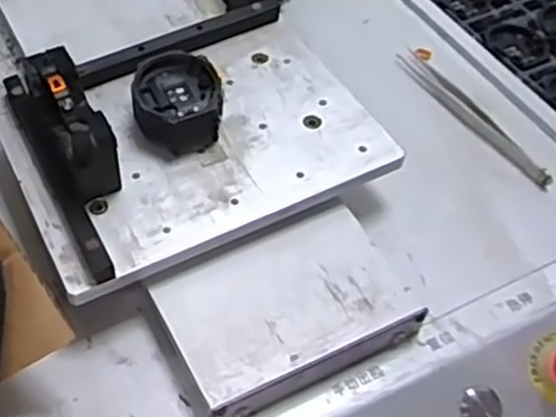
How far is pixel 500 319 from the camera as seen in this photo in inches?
16.39

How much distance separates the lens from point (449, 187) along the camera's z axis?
468mm

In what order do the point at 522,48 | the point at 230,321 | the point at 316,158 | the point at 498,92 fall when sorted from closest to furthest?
1. the point at 230,321
2. the point at 316,158
3. the point at 498,92
4. the point at 522,48

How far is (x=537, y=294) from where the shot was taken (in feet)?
1.40

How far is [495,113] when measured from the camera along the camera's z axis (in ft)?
1.63

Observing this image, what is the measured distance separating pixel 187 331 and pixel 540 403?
0.18 metres

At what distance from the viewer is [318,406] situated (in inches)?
14.86

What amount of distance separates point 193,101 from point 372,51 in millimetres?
168

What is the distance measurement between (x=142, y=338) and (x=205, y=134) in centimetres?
11.8

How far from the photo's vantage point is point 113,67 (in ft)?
1.42

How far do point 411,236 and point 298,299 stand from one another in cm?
9.2

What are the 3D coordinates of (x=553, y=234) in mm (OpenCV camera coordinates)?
(150, 13, 454)

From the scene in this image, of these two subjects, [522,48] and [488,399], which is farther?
[522,48]

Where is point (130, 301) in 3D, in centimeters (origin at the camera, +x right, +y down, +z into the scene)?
(-8.1, 5.1, 40.0)

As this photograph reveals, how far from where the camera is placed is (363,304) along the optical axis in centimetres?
38.9

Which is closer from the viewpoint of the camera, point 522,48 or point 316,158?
point 316,158

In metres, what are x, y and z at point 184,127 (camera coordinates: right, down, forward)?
(-0.054, -0.046, 0.418)

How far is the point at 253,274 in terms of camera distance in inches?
15.58

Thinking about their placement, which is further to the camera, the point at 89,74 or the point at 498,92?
the point at 498,92

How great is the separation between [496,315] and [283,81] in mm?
174

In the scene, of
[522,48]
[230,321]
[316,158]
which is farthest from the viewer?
[522,48]

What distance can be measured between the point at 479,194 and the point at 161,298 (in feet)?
0.67

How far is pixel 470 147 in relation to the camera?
0.49 m
